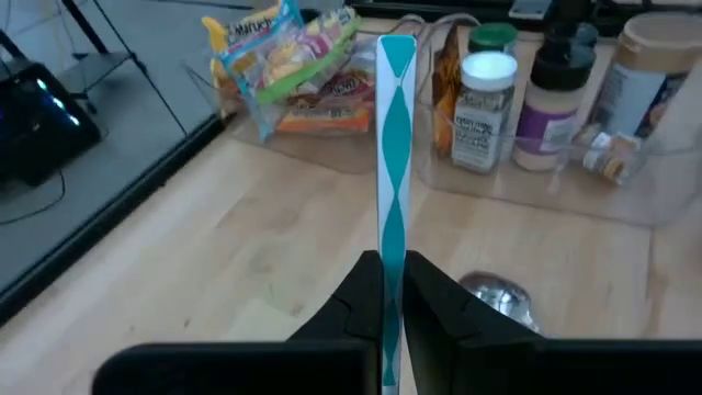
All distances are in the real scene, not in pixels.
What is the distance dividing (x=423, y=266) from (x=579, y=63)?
272mm

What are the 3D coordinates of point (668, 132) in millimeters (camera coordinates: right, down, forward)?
(325, -71, 363)

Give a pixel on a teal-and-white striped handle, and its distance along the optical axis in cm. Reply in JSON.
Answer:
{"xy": [392, 143], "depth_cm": 8.6}

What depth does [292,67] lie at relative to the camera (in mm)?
339

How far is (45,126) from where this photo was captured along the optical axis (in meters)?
1.99

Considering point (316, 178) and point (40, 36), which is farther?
point (40, 36)

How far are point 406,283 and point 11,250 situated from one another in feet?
7.38

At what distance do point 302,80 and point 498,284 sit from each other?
25.2 cm

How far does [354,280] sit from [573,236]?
0.29m

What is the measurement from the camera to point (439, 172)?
14.74 inches

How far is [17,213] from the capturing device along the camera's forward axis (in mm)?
1804

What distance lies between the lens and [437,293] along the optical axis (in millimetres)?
75

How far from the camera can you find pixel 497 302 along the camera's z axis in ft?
0.88

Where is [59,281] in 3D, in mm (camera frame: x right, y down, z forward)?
(-300, 82, 358)

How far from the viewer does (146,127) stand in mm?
2124

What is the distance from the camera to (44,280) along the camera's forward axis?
0.35 meters

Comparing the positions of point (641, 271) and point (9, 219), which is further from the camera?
point (9, 219)

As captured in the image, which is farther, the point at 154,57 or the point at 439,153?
the point at 154,57
